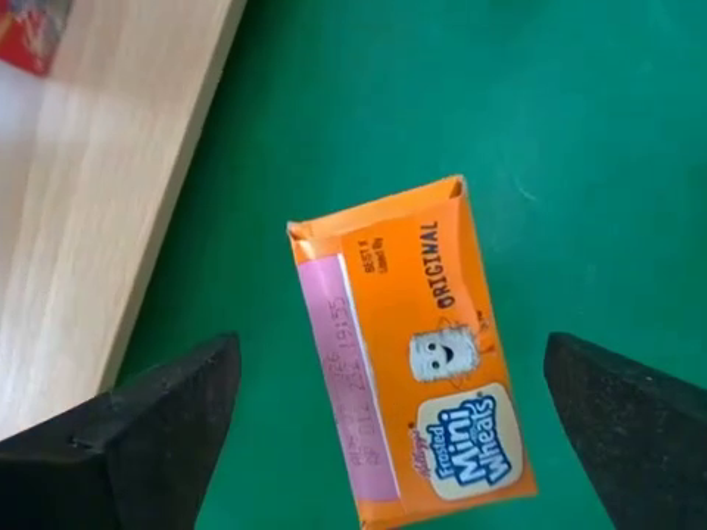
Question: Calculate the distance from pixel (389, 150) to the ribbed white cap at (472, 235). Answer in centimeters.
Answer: I don't see any ribbed white cap in this image.

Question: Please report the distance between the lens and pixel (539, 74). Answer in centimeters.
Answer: 21.4 cm

